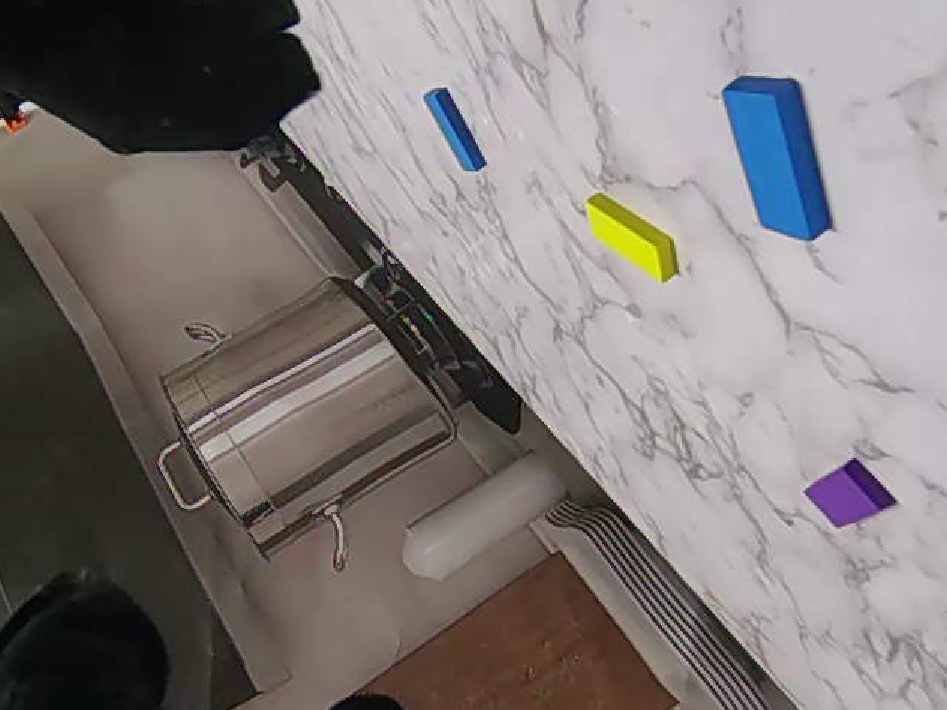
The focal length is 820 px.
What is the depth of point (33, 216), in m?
1.063
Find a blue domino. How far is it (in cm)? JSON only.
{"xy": [761, 101], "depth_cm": 20.1}
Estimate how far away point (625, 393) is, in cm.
48.0
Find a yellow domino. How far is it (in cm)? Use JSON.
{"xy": [636, 238], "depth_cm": 31.5}
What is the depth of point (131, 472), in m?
0.867
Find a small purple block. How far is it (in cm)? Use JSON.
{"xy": [848, 493], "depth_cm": 30.3}
